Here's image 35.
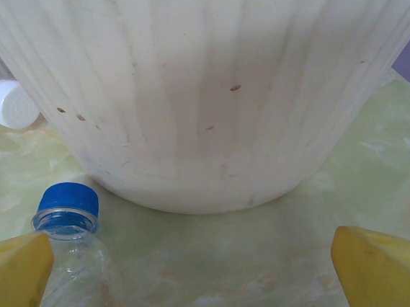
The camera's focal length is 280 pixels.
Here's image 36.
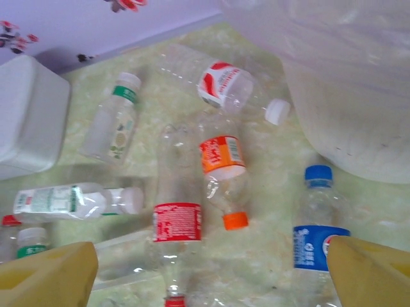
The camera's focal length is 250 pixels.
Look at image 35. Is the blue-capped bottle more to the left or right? left
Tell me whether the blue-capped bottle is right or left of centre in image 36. right
